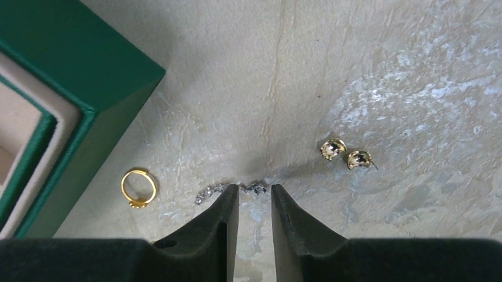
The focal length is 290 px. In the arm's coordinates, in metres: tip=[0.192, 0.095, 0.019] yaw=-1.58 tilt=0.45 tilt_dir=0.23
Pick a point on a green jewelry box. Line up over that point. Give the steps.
Green jewelry box: pixel (51, 50)
Spot straight below the gripper: (257, 178)
Error right in the image ≈ -0.061 m
Error up in the image ≈ 0.071 m
Image right, in the arm's axes = (cos(yaw), sin(yaw)) = (cos(-1.58), sin(-1.58)) = (-0.009, -1.000)
Image up, in the arm's axes = (-sin(yaw), cos(yaw)) = (1.000, -0.009)
Move = error right · image right + error up · image up = -0.061 · (-0.009, -1.000) + 0.071 · (1.000, -0.009) = (0.072, 0.060) m
Target = tip + move = (0.192, 0.095) + (0.072, 0.060) = (0.264, 0.155) m
Length of the move = √(0.072² + 0.060²) = 0.094 m
Already lined up (within 0.02 m)? 0.094 ≥ 0.02, so no
